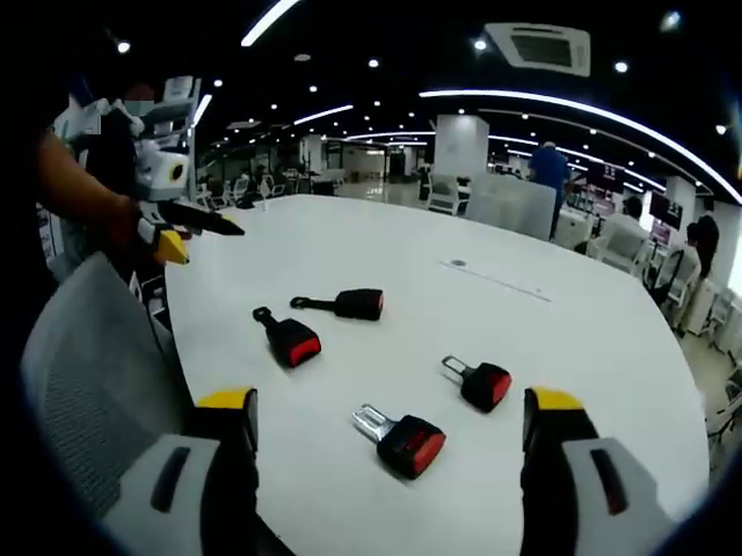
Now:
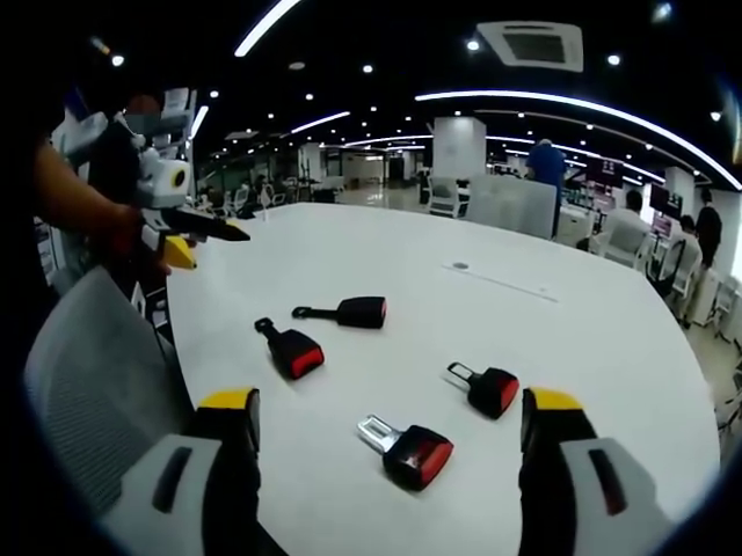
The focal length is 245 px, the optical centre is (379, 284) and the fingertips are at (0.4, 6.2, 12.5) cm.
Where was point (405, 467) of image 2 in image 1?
[399, 457]
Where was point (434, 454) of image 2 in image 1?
[427, 444]
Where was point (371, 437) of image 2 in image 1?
[366, 426]
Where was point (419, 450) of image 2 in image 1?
[412, 439]
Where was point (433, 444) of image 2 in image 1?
[426, 434]
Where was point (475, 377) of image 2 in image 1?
[469, 371]
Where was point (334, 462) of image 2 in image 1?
[329, 450]
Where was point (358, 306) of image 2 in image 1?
[356, 298]
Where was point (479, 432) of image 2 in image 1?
[471, 424]
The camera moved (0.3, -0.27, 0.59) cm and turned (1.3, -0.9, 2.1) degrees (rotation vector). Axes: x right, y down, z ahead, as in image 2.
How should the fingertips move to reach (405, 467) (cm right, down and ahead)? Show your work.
Same point in image 1: (399, 457)
Lens distortion: too large to triangulate
Depth ≈ 15.2 cm
Right of the camera ≈ 2.1 cm
Down from the camera ≈ 14.4 cm
Offset = (right, down, depth) − fingertips = (2.1, 14.4, 15.2) − (0.4, 6.2, 12.5) = (1.7, 8.2, 2.7) cm
Between the fingers? no
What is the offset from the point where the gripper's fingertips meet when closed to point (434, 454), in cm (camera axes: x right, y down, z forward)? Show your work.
Same point in image 1: (427, 444)
Lens distortion: too large to triangulate
Depth ≈ 15.9 cm
Right of the camera ≈ 4.4 cm
Down from the camera ≈ 13.7 cm
Offset = (right, down, depth) − fingertips = (4.4, 13.7, 15.9) − (0.4, 6.2, 12.5) = (4.0, 7.5, 3.4) cm
Between the fingers? no
